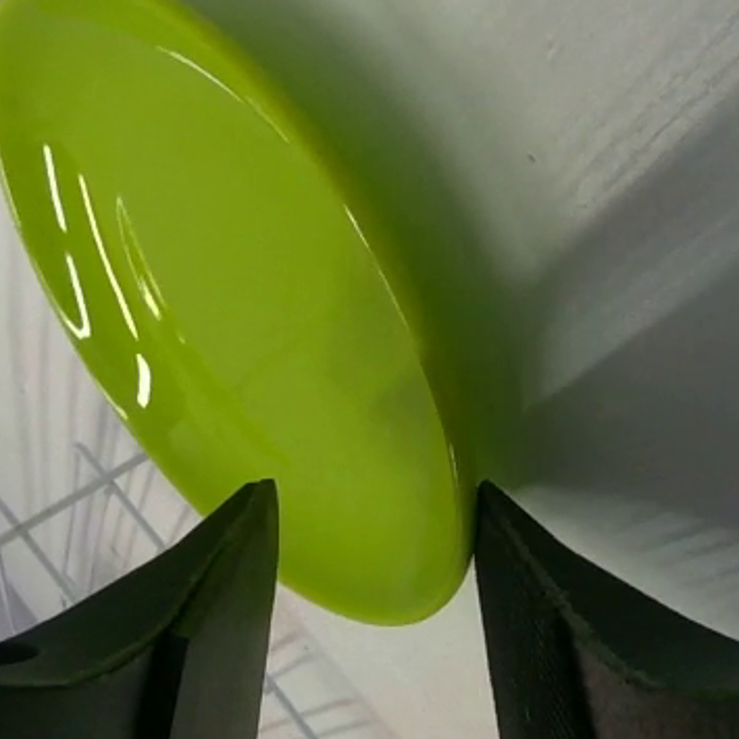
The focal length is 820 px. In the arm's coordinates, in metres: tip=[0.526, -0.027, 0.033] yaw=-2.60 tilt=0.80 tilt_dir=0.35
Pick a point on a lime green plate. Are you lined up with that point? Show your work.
Lime green plate: pixel (225, 290)
Where the gripper would land if lowered straight down: (409, 436)
Error right in the image ≈ -0.053 m
Error up in the image ≈ 0.006 m
Image right, in the arm's axes = (cos(yaw), sin(yaw)) = (cos(-2.60), sin(-2.60)) = (-0.857, -0.516)
Image up, in the arm's axes = (-sin(yaw), cos(yaw)) = (0.516, -0.857)
Move = error right · image right + error up · image up = -0.053 · (-0.857, -0.516) + 0.006 · (0.516, -0.857) = (0.049, 0.022) m
Target = tip + move = (0.526, -0.027) + (0.049, 0.022) = (0.575, -0.005) m
Length of the move = √(0.049² + 0.022²) = 0.054 m
Lined up (within 0.02 m)? 0.054 ≥ 0.02, so no
